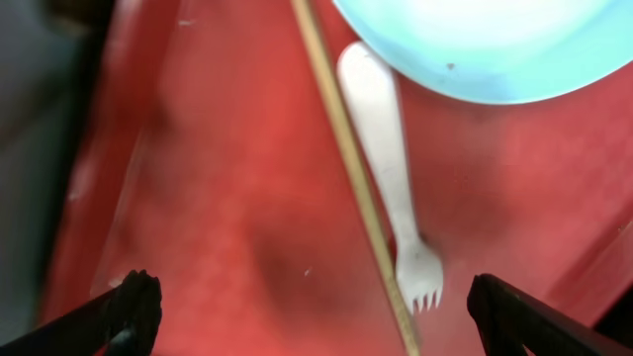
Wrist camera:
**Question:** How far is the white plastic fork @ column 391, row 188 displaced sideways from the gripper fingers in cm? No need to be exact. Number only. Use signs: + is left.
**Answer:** -4

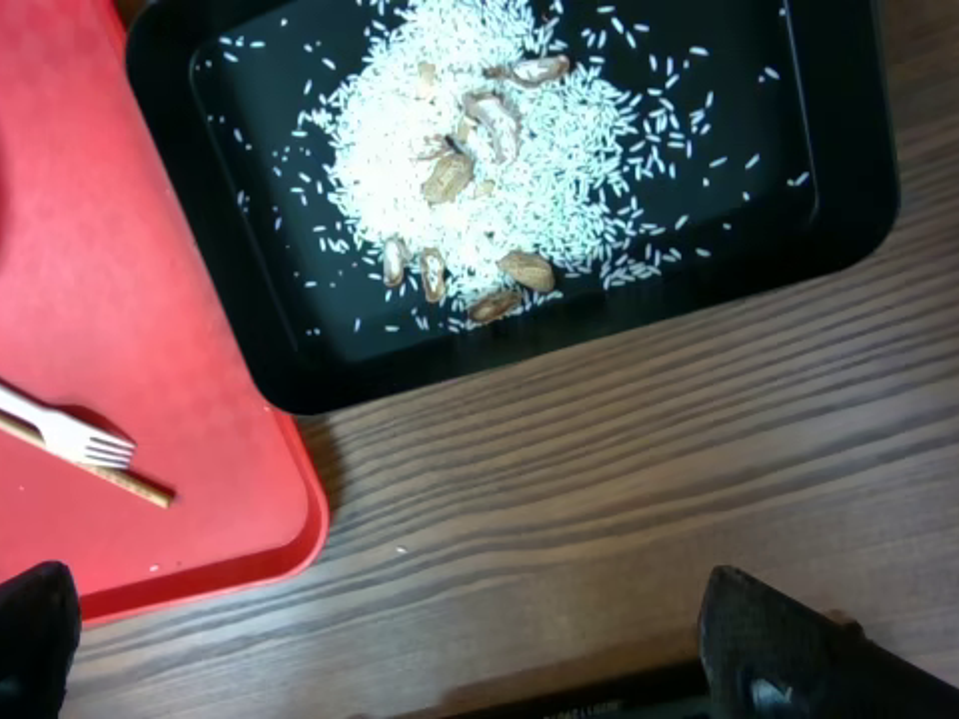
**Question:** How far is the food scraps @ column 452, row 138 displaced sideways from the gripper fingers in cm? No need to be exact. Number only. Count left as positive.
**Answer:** -3

